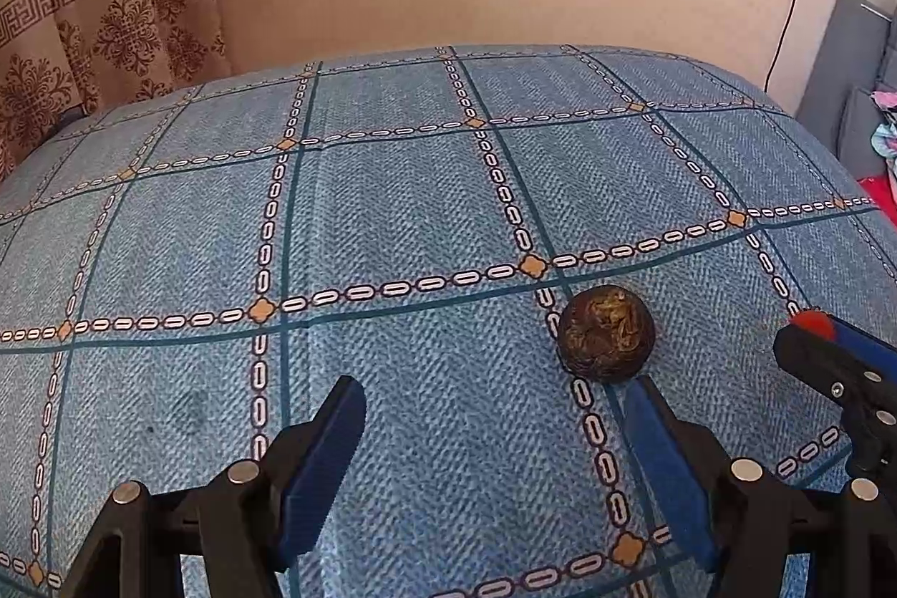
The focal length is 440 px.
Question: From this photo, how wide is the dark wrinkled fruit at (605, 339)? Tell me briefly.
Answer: The width across the dark wrinkled fruit at (605, 339) works out to 0.038 meters.

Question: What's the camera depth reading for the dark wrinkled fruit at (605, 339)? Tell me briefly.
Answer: In this image, the depth of the dark wrinkled fruit at (605, 339) is roughly 0.160 meters.

